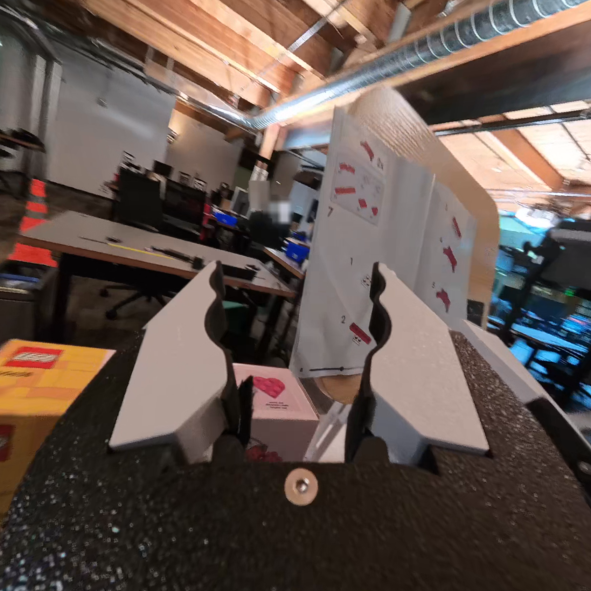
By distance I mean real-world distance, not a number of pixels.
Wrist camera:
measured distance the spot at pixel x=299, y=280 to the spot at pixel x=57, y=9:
655 centimetres
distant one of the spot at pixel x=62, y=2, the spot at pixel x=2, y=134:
The spot at pixel x=62, y=2
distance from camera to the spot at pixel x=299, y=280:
162 centimetres
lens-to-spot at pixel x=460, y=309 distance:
31 centimetres
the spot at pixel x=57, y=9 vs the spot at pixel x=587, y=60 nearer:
The spot at pixel x=587, y=60
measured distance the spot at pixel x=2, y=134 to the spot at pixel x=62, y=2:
252 centimetres
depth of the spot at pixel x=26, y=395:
14 centimetres
